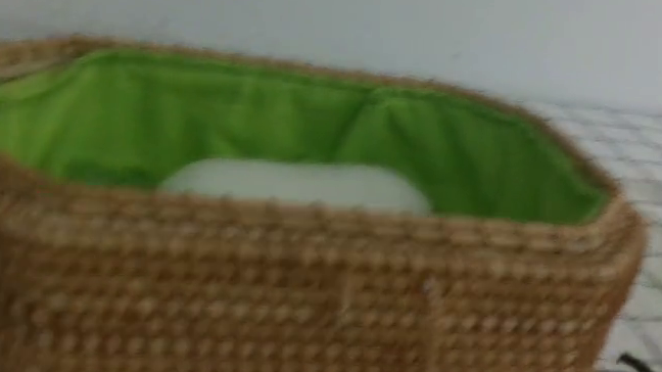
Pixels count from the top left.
1. Where in the image do you see the basket, and how far from the camera (in centimetres)?
(262, 357), 28.3 cm
2. What's the distance to the spot at (180, 90) from the camera position?
Relative to the camera, the spot at (180, 90) sits at a depth of 41.9 cm.
